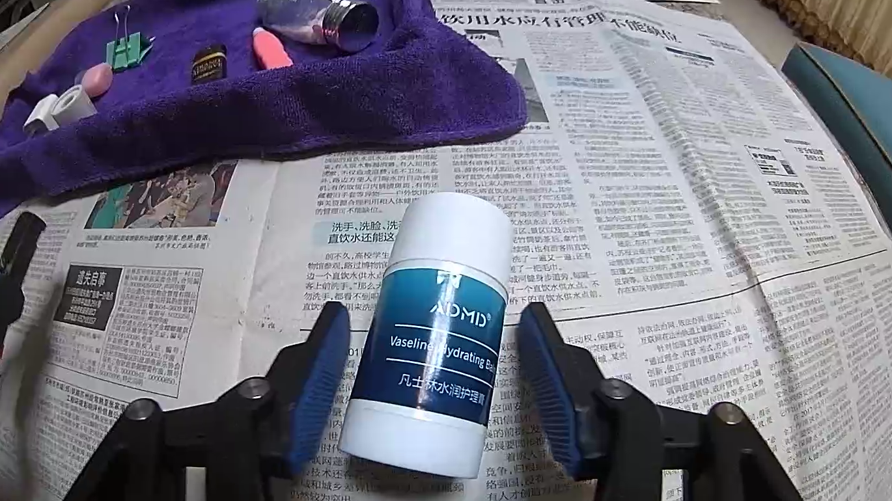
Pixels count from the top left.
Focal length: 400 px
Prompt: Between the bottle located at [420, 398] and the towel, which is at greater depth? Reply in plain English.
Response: The towel, I'd say.

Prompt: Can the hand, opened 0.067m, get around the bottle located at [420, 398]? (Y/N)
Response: Y.

